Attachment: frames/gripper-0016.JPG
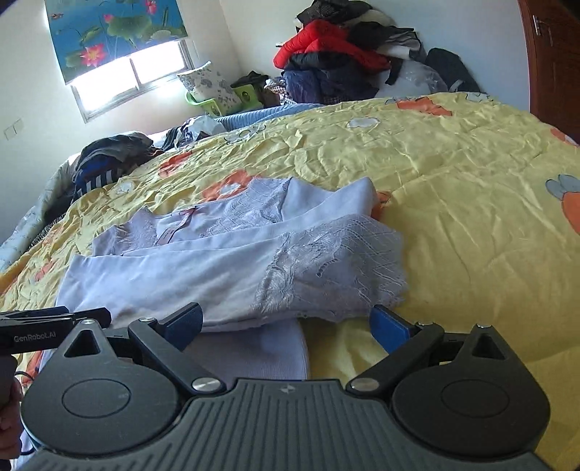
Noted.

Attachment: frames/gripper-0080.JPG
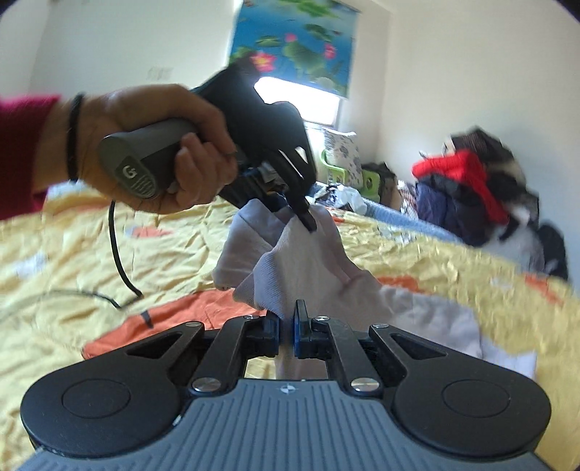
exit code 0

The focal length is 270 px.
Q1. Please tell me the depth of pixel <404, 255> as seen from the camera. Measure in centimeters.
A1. 51.6 centimetres

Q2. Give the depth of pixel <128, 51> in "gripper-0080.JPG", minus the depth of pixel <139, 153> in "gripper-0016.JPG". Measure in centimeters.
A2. 65.4 centimetres

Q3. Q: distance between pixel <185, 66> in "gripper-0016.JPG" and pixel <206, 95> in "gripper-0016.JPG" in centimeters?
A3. 60.4 centimetres

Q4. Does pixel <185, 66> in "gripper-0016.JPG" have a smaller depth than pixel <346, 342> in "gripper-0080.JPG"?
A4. No

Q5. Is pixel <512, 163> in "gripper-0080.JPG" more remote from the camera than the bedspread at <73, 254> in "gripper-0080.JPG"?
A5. Yes

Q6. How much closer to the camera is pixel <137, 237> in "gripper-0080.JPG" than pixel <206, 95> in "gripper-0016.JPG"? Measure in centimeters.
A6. 144.1 centimetres

